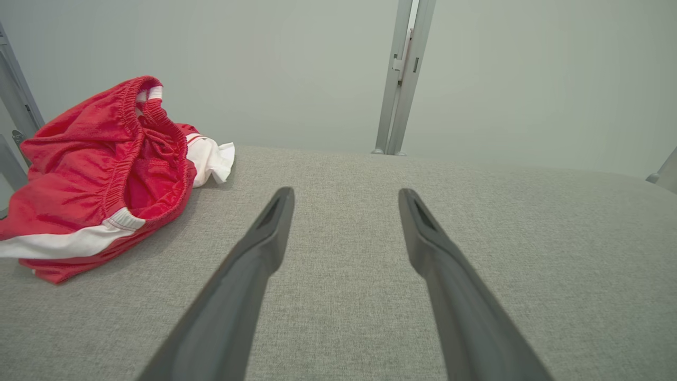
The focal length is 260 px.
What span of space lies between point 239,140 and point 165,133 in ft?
1.578

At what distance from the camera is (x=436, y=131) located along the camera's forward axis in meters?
0.747

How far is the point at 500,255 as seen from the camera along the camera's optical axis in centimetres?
26.3

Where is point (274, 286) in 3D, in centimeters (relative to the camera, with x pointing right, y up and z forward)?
(-5.4, -8.7, 21.7)

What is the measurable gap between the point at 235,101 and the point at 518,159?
0.859 metres

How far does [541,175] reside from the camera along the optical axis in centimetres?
44.5

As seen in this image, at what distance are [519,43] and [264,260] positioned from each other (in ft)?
2.653

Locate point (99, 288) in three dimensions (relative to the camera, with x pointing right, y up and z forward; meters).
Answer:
(-0.196, -0.088, 0.204)

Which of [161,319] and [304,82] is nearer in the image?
[161,319]

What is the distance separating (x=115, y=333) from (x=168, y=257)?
6.8cm

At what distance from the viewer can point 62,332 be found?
0.175m

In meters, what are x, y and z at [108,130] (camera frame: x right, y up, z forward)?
(-0.234, 0.052, 0.255)

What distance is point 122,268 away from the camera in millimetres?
221

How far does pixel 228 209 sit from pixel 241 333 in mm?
251

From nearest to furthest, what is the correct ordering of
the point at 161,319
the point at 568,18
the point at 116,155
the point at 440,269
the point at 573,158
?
the point at 440,269, the point at 161,319, the point at 116,155, the point at 568,18, the point at 573,158

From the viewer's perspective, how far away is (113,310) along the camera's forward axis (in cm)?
19.0

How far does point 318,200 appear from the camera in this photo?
0.316 m

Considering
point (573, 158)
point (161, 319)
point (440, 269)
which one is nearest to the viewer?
point (440, 269)

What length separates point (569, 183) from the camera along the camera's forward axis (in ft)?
1.395

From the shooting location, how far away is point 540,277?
9.62 inches

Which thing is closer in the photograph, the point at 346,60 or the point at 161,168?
the point at 161,168

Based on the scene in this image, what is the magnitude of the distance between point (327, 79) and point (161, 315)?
0.619 metres

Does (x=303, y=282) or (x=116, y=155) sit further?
(x=116, y=155)
